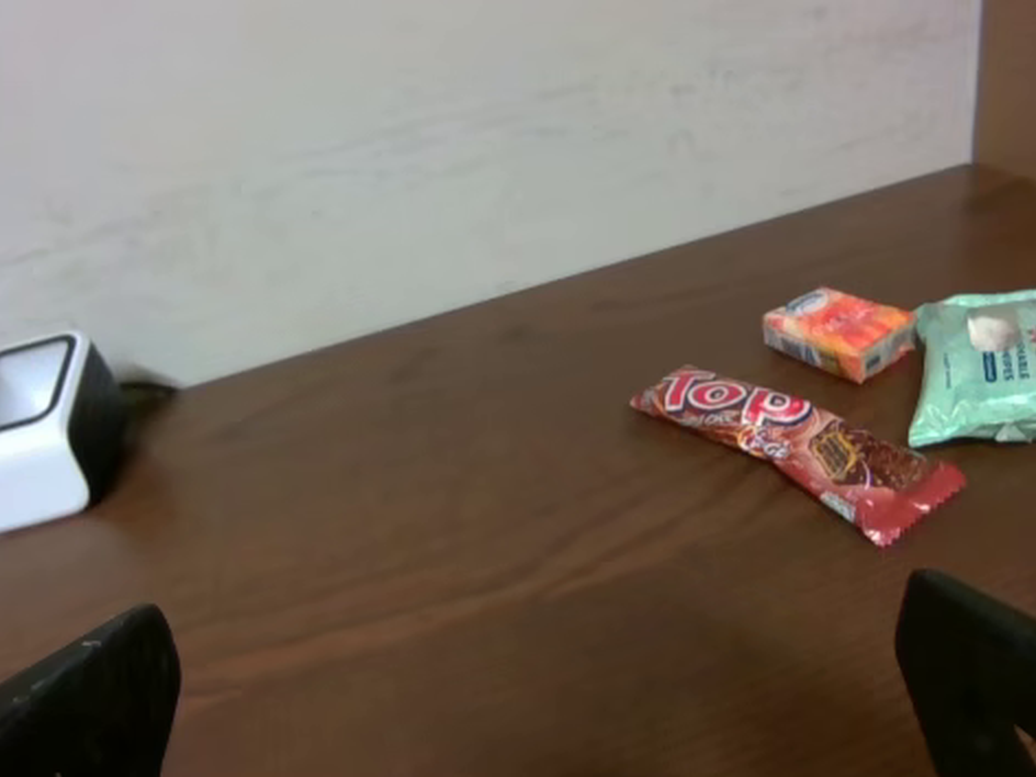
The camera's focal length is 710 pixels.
Input: Horizontal direction for moving the orange snack packet at (x=837, y=330) to the teal wipes pack at (x=1001, y=391)? (left/right)
Output: Right
Input: Give the horizontal direction the red candy bar at (x=881, y=483) has to move in to be centred in the image.
Output: Left
Input: In the image, to move the orange snack packet at (x=837, y=330) to the red candy bar at (x=881, y=483), is the direction down or up?
Output: Down
